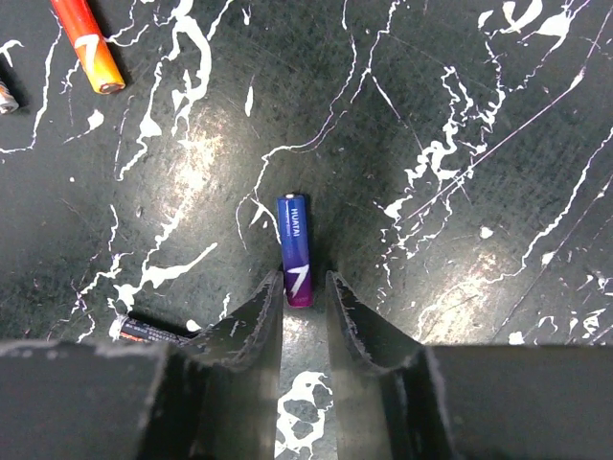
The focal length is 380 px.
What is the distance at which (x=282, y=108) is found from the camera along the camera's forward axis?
137 millimetres

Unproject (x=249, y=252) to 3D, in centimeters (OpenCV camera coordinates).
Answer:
(-2.4, 0.7, 15.1)

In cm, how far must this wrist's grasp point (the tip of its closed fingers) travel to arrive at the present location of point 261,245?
2.3

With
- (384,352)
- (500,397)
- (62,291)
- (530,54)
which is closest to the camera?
(500,397)

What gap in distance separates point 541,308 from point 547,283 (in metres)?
0.011

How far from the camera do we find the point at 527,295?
15.0 centimetres

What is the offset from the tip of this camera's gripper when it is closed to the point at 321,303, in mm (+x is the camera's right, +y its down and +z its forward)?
(6, 9, 6)

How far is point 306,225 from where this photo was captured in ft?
0.468

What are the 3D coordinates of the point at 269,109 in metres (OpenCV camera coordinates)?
(-0.015, -0.045, 0.137)

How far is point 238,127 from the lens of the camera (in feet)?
0.457

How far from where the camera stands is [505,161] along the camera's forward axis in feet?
0.451

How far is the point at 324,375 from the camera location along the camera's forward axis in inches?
6.44

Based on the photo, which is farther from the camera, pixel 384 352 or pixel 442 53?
pixel 442 53

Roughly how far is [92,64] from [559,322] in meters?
0.202

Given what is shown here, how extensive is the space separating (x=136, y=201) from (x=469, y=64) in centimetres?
13.4

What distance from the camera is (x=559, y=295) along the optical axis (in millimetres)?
149

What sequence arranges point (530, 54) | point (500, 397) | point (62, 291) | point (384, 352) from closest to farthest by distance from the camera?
point (500, 397) < point (384, 352) < point (530, 54) < point (62, 291)

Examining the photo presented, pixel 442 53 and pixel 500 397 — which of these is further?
pixel 442 53

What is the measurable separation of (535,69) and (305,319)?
12.7 centimetres

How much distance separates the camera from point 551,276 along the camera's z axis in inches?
5.81

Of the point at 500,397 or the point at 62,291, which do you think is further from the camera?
the point at 62,291

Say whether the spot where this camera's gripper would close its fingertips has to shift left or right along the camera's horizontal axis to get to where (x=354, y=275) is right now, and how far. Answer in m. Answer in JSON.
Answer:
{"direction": "right", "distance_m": 0.020}

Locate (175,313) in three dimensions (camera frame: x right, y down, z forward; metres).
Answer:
(-0.057, 0.034, 0.160)

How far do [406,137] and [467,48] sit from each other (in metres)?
0.036

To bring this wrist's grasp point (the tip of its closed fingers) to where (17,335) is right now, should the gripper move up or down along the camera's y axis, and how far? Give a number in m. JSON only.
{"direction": "down", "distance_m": 0.026}

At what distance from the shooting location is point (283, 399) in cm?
16.8
